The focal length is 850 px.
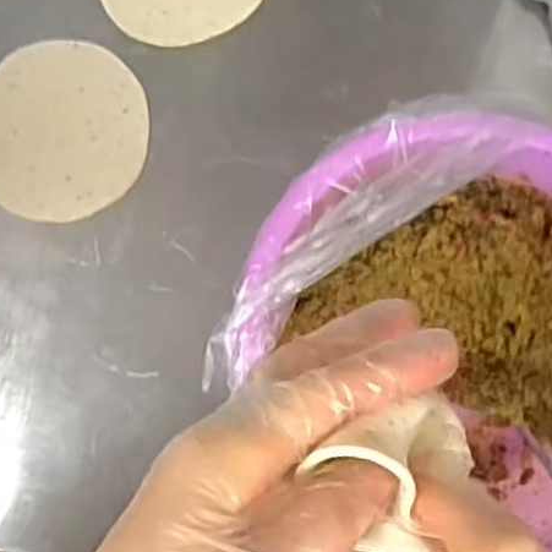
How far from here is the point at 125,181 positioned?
610 millimetres

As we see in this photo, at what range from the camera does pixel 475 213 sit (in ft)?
1.820

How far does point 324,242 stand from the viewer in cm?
50.1

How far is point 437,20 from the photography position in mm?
641

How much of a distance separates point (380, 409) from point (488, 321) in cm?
35.2

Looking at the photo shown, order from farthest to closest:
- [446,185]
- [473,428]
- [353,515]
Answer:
[473,428], [446,185], [353,515]

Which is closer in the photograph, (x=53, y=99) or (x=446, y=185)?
(x=446, y=185)

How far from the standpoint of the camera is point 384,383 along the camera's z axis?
0.846 feet

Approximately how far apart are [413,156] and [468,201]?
0.066m

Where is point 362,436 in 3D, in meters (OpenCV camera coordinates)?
(0.025, 0.046, 0.252)

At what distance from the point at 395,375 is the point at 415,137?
283 millimetres

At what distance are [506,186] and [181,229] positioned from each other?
0.747ft

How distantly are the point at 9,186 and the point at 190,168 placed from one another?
13.2cm

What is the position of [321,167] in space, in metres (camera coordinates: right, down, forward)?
(0.027, -0.066, 0.509)

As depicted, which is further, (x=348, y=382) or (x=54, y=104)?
(x=54, y=104)

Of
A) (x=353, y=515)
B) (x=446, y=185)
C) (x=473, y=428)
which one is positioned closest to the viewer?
(x=353, y=515)

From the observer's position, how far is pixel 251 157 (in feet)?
2.039

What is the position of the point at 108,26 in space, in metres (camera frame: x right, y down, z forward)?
(-0.128, -0.192, 0.631)

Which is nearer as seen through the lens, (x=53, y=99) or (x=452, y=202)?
(x=452, y=202)

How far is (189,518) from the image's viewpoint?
0.752 feet

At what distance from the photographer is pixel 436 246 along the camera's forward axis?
1.789 ft

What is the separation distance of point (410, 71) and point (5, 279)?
13.25 inches

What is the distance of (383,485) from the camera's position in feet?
0.826
